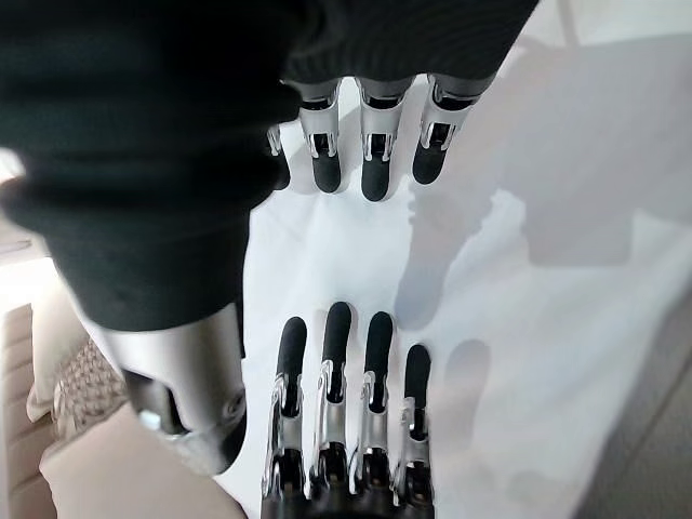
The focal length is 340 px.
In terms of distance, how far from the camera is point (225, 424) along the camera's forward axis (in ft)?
0.27

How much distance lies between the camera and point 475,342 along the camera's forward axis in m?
0.21

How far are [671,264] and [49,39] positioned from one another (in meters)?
0.23

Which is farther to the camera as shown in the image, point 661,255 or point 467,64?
point 661,255

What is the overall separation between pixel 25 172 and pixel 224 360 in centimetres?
4.7

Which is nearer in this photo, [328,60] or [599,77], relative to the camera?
[328,60]

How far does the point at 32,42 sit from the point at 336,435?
0.548 ft

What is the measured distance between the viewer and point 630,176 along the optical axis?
6.48 inches

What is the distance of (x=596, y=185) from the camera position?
6.70 inches

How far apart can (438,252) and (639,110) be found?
0.11 m

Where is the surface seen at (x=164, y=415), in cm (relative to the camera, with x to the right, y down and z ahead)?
(-3.6, 3.1, 7.5)

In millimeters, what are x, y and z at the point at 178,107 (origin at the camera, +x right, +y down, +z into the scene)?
(-20, -22, 45)

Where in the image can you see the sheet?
(562,215)

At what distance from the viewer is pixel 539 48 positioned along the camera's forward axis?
0.17 m

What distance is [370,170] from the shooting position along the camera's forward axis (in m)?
0.18

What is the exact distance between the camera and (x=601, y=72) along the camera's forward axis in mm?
158

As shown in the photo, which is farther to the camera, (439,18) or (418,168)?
(418,168)

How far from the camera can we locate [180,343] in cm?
6.7
